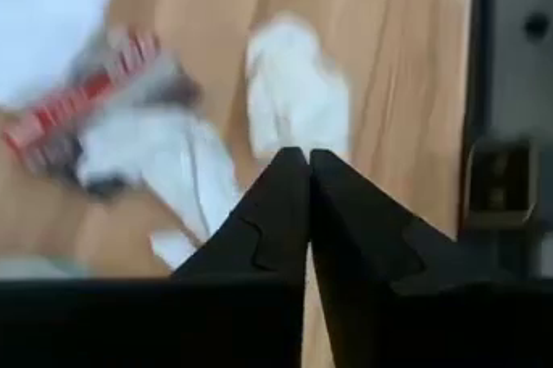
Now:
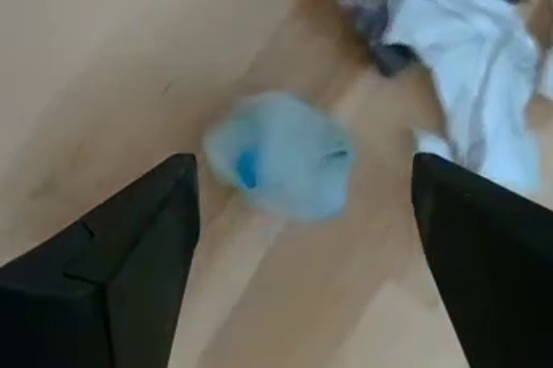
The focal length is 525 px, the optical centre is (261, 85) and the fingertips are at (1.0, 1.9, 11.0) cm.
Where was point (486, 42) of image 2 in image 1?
[178, 143]
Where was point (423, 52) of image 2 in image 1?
[130, 172]
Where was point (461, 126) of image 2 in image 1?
[192, 216]
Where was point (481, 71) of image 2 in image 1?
[187, 165]
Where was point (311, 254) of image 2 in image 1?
out of view
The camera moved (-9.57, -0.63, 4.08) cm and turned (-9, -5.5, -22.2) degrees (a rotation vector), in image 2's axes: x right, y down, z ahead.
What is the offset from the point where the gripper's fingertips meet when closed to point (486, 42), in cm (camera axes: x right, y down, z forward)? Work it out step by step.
Match in image 1: (178, 143)
Lens distortion: small
With the camera's turn undone = (178, 143) rotated by (9, 5.5, 22.2) degrees = (228, 36)
Shift in x = 228 − 486 = -258 px
Pixels from centre = 228 − 261 = -33 px
Depth = (focal length × move right − pixels from centre × move ahead) ÷ shift = (525 × (-9.57) − (-33) × 4.08) ÷ (-258) = (-5024.25 − (-134.64)) ÷ (-258) = -4889.61 ÷ (-258) = 19.0 cm
Right of the camera = (x − centre x) × depth ÷ focal length = (486 − 261) × 19.0 ÷ 525 = 8.1 cm
Down from the camera = (y − centre y) × depth ÷ focal length = (42 − 85) × 19.0 ÷ 525 = -1.6 cm
From the fingertips = (right, down, depth) − fingertips = (8.1, -1.6, 19.0) − (1.0, 1.9, 11.0) = (7.1, -3.5, 8.0) cm
Would the fingertips close on that exact spot? no
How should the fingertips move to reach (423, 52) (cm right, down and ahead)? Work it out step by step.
Match in image 1: (130, 172)
Lens distortion: small
With the camera's turn undone = (130, 172) rotated by (9, 5.5, 22.2) degrees = (175, 45)
Shift in x = 175 − 423 = -248 px
Pixels from centre = 175 − 261 = -86 px
Depth = (focal length × move right − pixels from centre × move ahead) ÷ shift = (525 × (-9.57) − (-86) × 4.08) ÷ (-248) = (-5024.25 − (-350.88)) ÷ (-248) = -4673.37 ÷ (-248) = 18.8 cm
Right of the camera = (x − centre x) × depth ÷ focal length = (423 − 261) × 18.8 ÷ 525 = 5.8 cm
Down from the camera = (y − centre y) × depth ÷ focal length = (52 − 85) × 18.8 ÷ 525 = -1.2 cm
From the fingertips = (right, down, depth) − fingertips = (5.8, -1.2, 18.8) − (1.0, 1.9, 11.0) = (4.8, -3.1, 7.8) cm
Would the fingertips close on that exact spot? no
